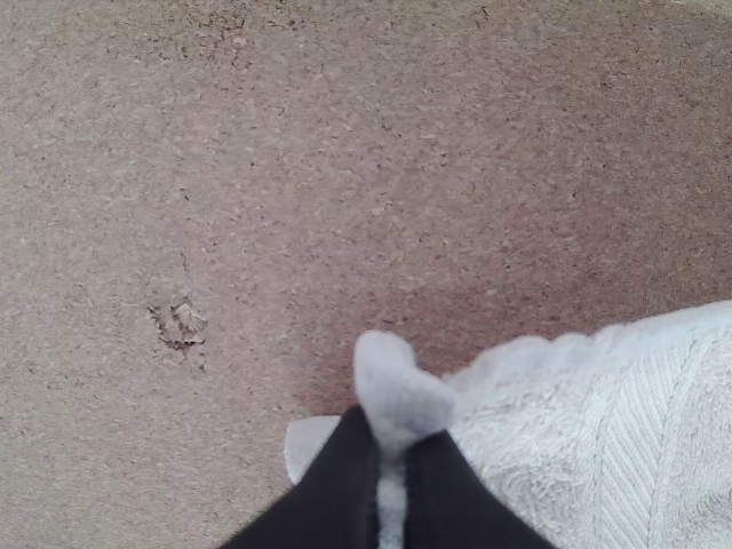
Depth reading at the towel near (538, 442)?
About 11.5 centimeters from the camera.
From the towel near (538, 442), how far is the spot at pixel (435, 124)?
Estimated: 7.4 centimeters.
I want to know how far the spot at pixel (84, 452) is from the spot at pixel (47, 371).
About 2.5 centimeters, straight-line.
Find the real distance, not the image one, between the spot at pixel (112, 180) and the spot at pixel (286, 224).
They're about 4.5 centimeters apart.
How far away does the spot at pixel (10, 247) sit from the point where this was shot?
It's roughly 13.7 centimeters from the lens.
